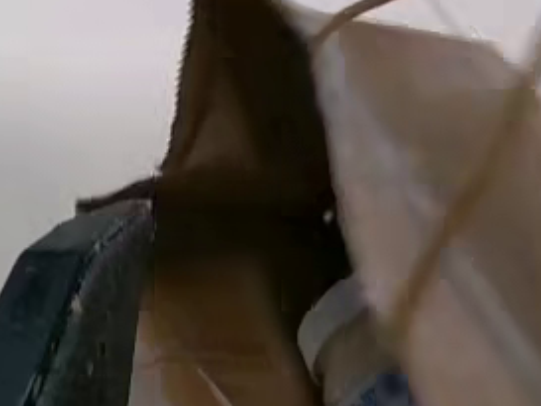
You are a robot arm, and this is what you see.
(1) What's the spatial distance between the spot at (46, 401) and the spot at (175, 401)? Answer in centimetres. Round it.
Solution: Approximately 20 centimetres
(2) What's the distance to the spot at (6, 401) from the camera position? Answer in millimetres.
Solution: Approximately 64 millimetres
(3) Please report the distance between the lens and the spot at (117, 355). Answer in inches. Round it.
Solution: Approximately 3 inches
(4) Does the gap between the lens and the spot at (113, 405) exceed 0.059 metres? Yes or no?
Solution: Yes
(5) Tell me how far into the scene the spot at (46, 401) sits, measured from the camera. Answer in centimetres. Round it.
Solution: Approximately 7 centimetres
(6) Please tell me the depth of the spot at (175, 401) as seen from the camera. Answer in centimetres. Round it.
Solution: Approximately 26 centimetres
